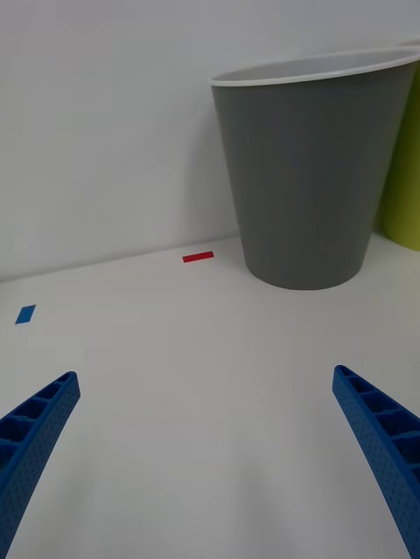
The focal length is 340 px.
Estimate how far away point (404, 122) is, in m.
0.391
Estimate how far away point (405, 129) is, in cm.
39.4
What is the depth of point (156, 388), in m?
0.324
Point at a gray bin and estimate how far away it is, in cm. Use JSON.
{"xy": [308, 163], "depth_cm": 31.7}
